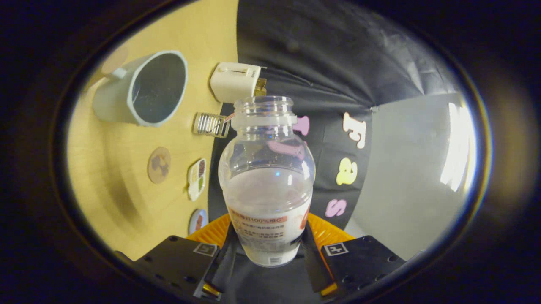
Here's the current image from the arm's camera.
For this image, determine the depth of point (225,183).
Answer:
Close to 82 mm.
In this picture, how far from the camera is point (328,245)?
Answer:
66 mm from the camera.
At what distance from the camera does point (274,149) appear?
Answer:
I'd estimate 78 mm.
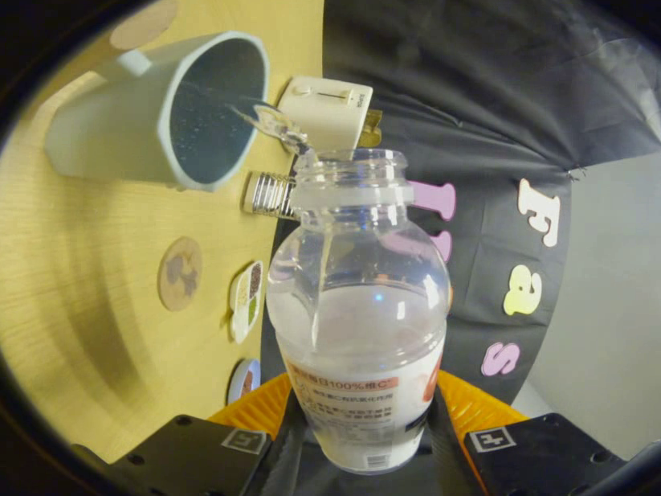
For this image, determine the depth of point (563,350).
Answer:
Close to 919 mm.
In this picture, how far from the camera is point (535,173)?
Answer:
944 mm from the camera.
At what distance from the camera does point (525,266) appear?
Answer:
I'd estimate 943 mm.
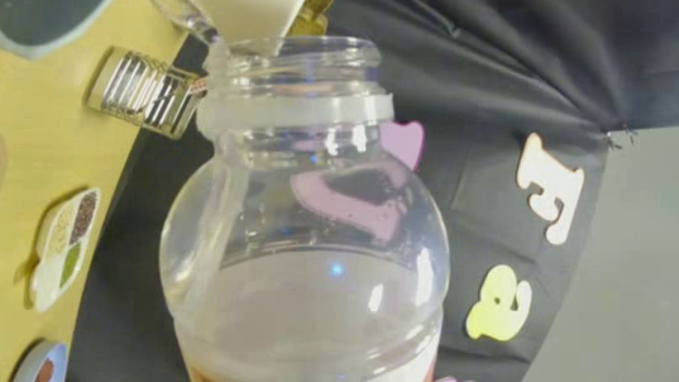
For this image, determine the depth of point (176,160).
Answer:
Close to 767 mm.
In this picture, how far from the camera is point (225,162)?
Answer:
83 mm from the camera.
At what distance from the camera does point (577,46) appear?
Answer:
I'd estimate 920 mm.
